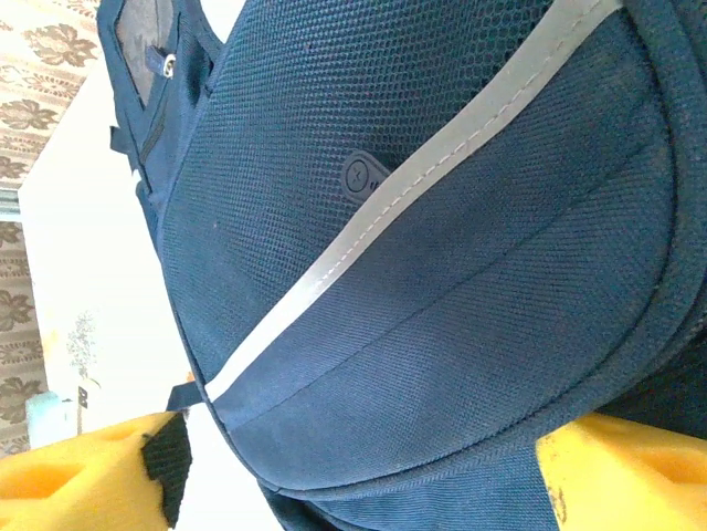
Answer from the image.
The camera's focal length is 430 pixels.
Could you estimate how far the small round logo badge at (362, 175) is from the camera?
4.9 inches
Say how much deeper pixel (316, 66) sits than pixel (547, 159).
1.7 inches
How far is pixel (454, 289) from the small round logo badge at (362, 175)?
1.7 inches
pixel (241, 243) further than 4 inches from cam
yes
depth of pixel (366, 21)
4.6 inches
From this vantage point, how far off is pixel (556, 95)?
3.4 inches
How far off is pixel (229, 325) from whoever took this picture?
7.8 inches
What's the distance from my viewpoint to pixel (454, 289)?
4.2 inches
